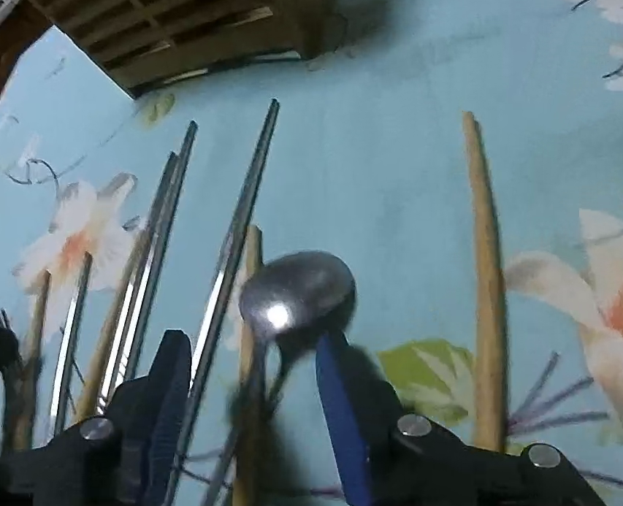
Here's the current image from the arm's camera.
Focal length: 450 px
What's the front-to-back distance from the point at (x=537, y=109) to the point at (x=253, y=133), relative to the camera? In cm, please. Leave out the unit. 5.8
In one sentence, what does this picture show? A robotic or hand-held gripper is positioned over a spoon, among wooden and metal chopsticks on a flowery blue cloth.
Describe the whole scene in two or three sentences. A gripper with dark, blue-edged jaws reaches over a light blue floral surface. A shiny metal spoon lies between the jaws, with wooden and metal chopsticks spread around it. Part of a brown slatted object is visible at the top left.
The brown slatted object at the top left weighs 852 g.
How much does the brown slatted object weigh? 852 g
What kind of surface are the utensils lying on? A light blue floral tablecloth
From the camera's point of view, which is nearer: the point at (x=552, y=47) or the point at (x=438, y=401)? point at (x=438, y=401)
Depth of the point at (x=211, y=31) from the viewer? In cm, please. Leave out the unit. 20.7
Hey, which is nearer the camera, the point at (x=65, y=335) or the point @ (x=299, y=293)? point @ (x=299, y=293)
